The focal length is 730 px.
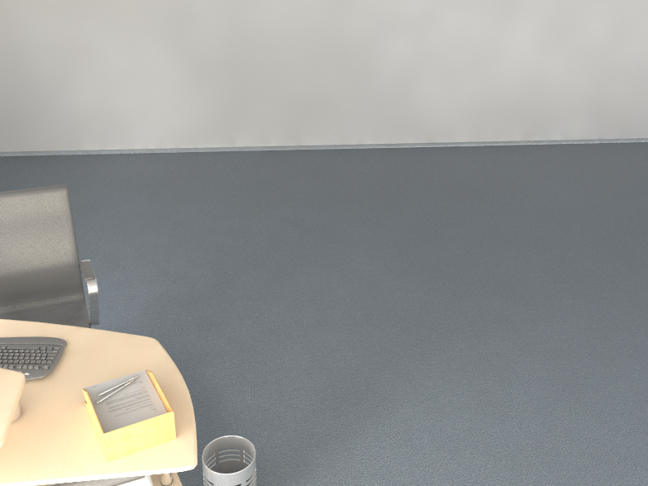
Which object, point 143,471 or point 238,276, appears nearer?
point 143,471

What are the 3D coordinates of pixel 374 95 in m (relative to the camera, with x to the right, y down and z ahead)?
(0.46, -1.34, 6.63)

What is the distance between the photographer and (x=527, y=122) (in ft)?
22.8

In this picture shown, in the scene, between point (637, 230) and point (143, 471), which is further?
point (637, 230)

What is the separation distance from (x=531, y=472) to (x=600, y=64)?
4.69 m

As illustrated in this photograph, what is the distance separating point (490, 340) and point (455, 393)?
0.54m

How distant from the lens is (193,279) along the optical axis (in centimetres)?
472

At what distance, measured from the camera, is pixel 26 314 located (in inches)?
137

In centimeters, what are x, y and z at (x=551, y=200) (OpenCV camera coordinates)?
(186, -35, 592)

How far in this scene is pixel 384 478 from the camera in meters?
3.29

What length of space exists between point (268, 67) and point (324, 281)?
2.47 metres

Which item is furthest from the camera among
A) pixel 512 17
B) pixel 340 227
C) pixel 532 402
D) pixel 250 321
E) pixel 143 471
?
pixel 512 17

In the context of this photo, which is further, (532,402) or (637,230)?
(637,230)

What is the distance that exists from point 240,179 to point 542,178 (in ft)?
8.53

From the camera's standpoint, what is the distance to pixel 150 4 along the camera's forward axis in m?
6.00

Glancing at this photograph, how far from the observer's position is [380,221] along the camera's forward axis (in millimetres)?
5501

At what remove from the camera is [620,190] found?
6.13 m

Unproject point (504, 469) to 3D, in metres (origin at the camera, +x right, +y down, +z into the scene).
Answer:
(0.83, 1.03, 3.34)

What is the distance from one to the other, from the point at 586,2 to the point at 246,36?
3.05 meters

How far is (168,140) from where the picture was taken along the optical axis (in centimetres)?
658

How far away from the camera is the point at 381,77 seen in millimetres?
6550

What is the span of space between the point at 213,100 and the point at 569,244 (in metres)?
3.25

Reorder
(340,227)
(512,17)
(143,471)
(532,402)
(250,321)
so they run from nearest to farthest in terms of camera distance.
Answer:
(143,471)
(532,402)
(250,321)
(340,227)
(512,17)
